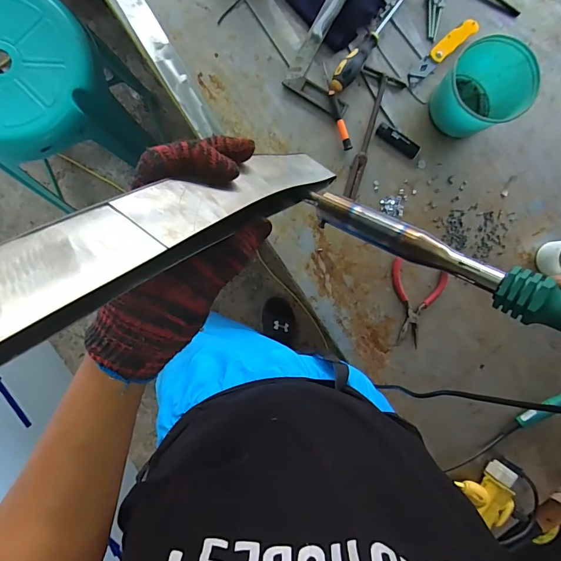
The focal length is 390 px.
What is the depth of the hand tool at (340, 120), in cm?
64.5
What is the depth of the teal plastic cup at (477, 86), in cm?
62.3
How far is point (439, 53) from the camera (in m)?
0.650
